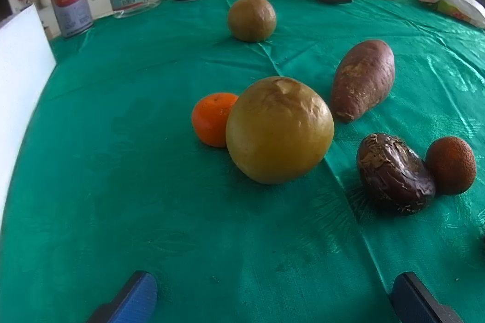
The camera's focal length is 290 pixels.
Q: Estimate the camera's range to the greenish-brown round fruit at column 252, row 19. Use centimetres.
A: About 23.0 centimetres
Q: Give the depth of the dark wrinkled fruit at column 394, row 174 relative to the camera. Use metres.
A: About 0.118 metres
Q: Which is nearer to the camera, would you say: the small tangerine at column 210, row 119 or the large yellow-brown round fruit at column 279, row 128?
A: The large yellow-brown round fruit
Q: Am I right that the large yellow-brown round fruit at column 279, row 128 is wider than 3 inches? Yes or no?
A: No
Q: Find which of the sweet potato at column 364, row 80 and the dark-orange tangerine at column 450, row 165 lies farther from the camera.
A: The sweet potato
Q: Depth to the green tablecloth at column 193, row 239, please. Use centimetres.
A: About 12.7 centimetres
